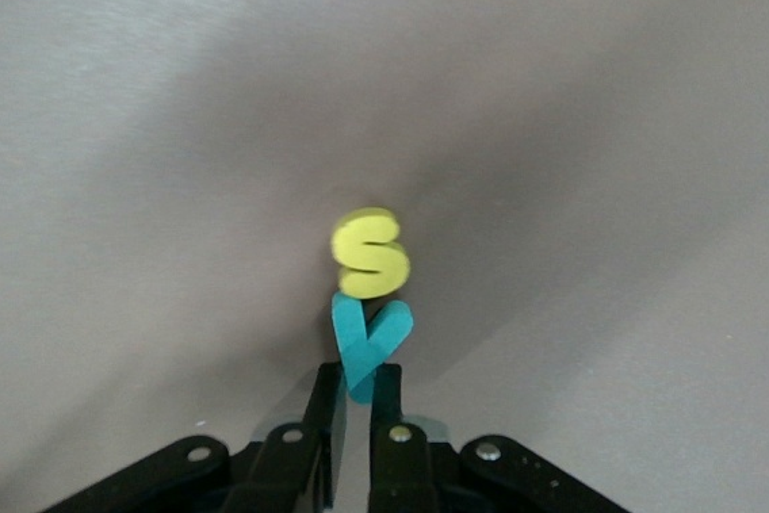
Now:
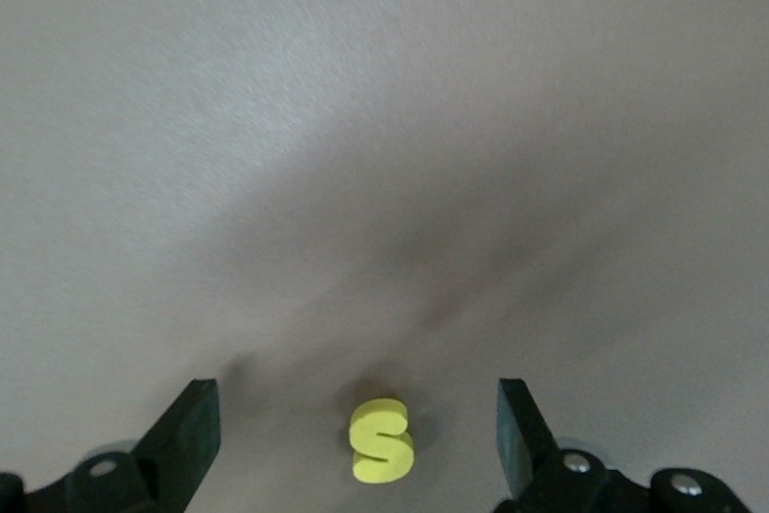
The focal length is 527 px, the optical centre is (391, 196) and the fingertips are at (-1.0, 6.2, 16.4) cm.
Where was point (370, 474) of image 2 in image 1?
[361, 289]
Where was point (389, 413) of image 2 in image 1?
[375, 218]
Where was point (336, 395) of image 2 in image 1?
[312, 208]
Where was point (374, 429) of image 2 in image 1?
[360, 238]
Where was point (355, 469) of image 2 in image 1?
[344, 284]
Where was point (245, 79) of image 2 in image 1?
out of view
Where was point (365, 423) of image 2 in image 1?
[350, 232]
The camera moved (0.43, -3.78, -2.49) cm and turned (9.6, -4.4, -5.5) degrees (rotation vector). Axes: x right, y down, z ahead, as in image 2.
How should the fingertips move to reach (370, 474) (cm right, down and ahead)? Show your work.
Same point in image 1: (361, 289)
Lens distortion: small
Corrected for the turn = (361, 289) rotated by (-9.6, 4.4, 5.5) degrees = (388, 382)
Shift in y = 382 − 474 = -92 px
Pixels from centre = 382 − 196 = 186 px
Depth = (focal length × move down − pixels from centre × move ahead) / shift = (527 × (-3.78) − 186 × (-2.49)) / (-92) = (-1992.06 − (-463.14)) / (-92) = -1528.92 / (-92) = 16.6 cm
Right of the camera = (x − centre x) × depth / focal length = (370 − 391) × 16.6 / 527 = -0.7 cm
Down from the camera = (y − centre y) × depth / focal length = (474 − 196) × 16.6 / 527 = 8.8 cm
From the fingertips = (right, down, depth) − fingertips = (-0.7, 8.8, 16.6) − (-1.0, 6.2, 16.4) = (0.3, 2.6, 0.2) cm
Between the fingers? no
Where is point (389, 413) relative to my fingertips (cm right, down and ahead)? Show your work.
Same point in image 1: (375, 218)
Lens distortion: small
Corrected for the turn = (375, 218) rotated by (-9.6, 4.4, 5.5) degrees = (409, 308)
Shift in y = 308 − 413 = -105 px
Pixels from centre = 308 − 196 = 112 px
Depth = (focal length × move down − pixels from centre × move ahead) / shift = (527 × (-3.78) − 112 × (-2.49)) / (-105) = (-1992.06 − (-278.88)) / (-105) = -1713.18 / (-105) = 16.3 cm
Right of the camera = (x − centre x) × depth / focal length = (389 − 391) × 16.3 / 527 = -0.1 cm
Down from the camera = (y − centre y) × depth / focal length = (413 − 196) × 16.3 / 527 = 6.7 cm
From the fingertips = (right, down, depth) − fingertips = (-0.1, 6.7, 16.3) − (-1.0, 6.2, 16.4) = (0.9, 0.5, -0.1) cm
Between the fingers? yes
